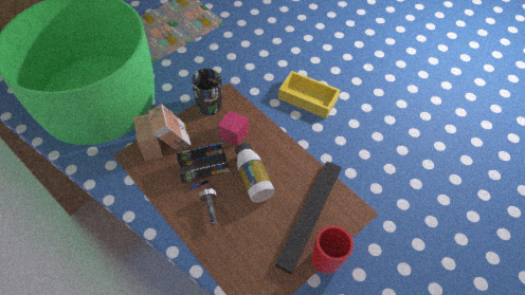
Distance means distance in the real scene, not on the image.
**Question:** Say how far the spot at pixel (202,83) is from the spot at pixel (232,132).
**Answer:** About 0.130 meters

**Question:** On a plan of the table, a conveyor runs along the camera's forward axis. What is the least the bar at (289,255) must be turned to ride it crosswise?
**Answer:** About 64°

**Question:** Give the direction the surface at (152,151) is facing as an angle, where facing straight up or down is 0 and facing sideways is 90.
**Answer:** About 90°

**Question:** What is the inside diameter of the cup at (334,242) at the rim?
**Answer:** About 0.045 meters

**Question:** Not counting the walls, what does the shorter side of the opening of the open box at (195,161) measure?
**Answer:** About 0.040 meters

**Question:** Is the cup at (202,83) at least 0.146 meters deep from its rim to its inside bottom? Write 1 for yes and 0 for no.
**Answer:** 0

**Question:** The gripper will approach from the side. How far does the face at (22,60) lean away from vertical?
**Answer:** About 2°

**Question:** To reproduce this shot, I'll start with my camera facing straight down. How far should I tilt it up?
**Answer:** About 34°

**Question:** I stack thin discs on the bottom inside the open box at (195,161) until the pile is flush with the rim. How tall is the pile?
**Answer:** About 0.031 meters

